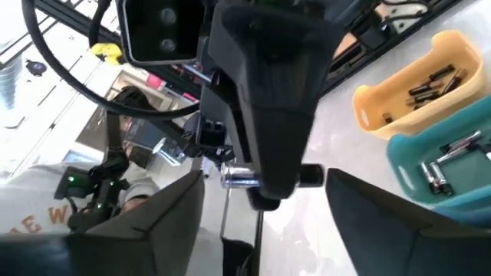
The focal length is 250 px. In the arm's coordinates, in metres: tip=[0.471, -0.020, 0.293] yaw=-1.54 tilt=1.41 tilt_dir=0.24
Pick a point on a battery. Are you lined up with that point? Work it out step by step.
Battery: at (240, 178)
Where the gripper would land, going straight down: (267, 179)
Gap right in the image: about -0.002 m
Gap up in the image: about -0.005 m
Image right, in the arm's axes = (cos(yaw), sin(yaw)) = (cos(-1.54), sin(-1.54)) = (0.031, -1.000)
Image up, in the arm's axes = (-sin(yaw), cos(yaw)) = (1.000, 0.031)
Move = gap right * image right + gap up * image up = -0.002 * (0.031, -1.000) + (-0.005) * (1.000, 0.031) = (-0.005, 0.002) m
New position = tip + move = (0.471, -0.020) + (-0.005, 0.002) = (0.466, -0.018) m
Distance to move = sqrt((-0.005)^2 + 0.002^2) = 0.005 m
Lined up (within 0.02 m)? 0.005 < 0.02, so yes
